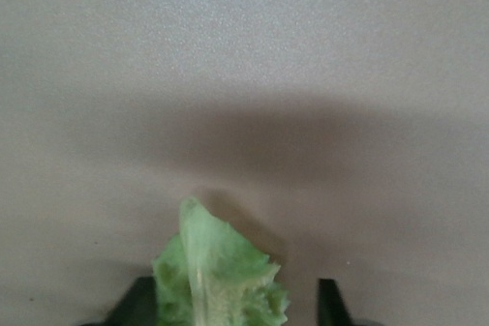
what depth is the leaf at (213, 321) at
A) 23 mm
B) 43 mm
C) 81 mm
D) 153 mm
D
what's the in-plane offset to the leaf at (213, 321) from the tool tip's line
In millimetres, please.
left by 10 mm, then down by 5 mm
